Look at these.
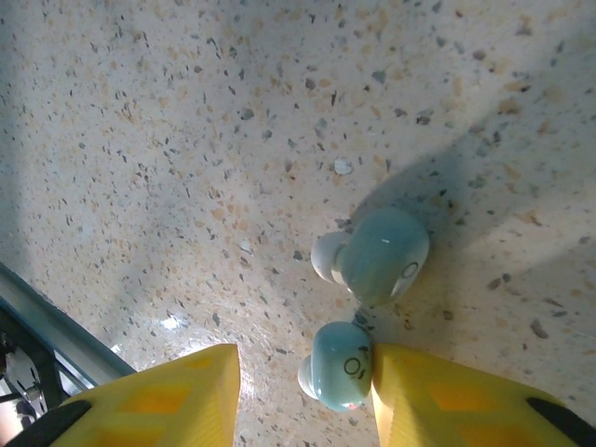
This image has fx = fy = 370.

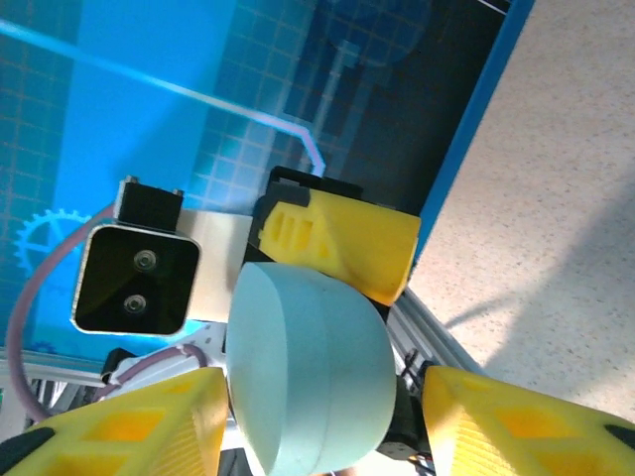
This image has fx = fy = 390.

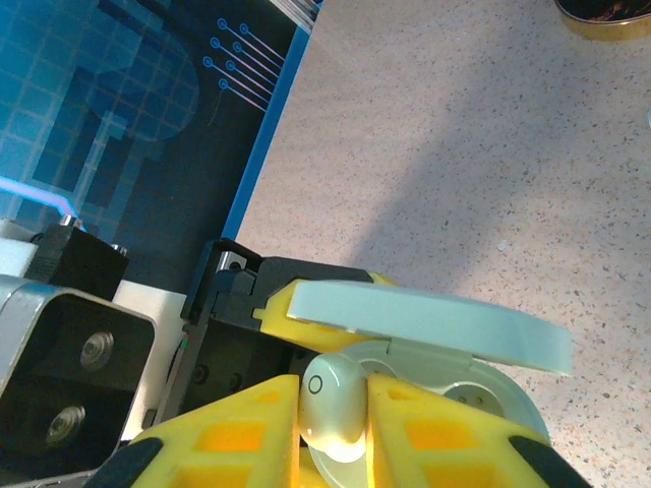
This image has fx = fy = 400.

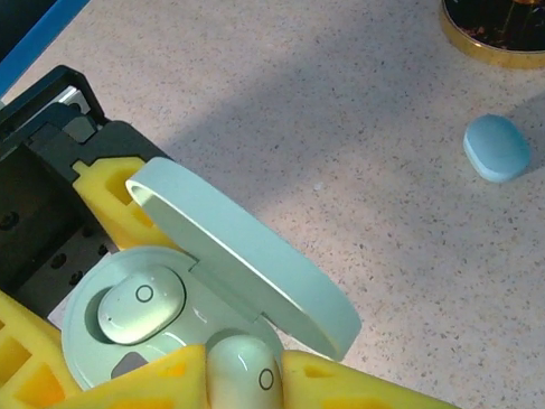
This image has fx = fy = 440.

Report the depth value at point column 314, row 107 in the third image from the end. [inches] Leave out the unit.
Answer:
25.0
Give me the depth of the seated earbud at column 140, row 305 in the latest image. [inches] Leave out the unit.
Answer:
4.0
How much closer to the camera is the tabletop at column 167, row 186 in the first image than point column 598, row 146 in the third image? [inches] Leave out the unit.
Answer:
7.9
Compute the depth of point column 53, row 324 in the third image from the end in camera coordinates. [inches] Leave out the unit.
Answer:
27.2
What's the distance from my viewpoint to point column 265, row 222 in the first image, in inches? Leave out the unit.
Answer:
4.0
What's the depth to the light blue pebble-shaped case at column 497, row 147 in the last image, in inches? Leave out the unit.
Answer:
15.0
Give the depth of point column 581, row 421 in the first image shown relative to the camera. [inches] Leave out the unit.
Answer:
2.2
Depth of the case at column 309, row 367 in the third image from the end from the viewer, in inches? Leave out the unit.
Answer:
2.8
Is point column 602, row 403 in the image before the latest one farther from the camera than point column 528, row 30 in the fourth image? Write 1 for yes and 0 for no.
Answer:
0
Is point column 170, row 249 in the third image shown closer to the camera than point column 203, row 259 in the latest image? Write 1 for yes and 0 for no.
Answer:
0
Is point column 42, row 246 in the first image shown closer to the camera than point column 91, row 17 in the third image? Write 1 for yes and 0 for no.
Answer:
1
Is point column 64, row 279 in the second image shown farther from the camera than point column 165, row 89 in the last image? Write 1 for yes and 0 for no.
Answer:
1
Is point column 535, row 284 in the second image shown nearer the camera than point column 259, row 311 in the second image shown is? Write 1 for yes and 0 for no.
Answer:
0
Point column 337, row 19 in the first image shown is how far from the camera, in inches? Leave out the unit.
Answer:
2.9
